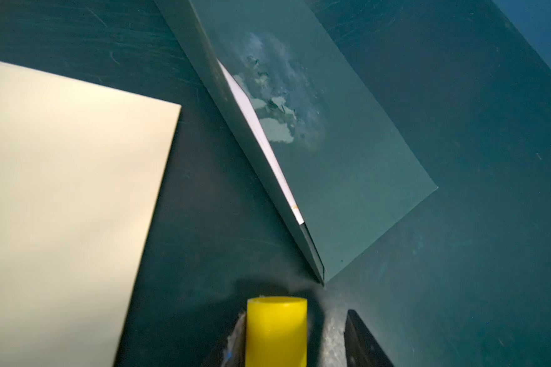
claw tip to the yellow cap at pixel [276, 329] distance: 1.7 cm.
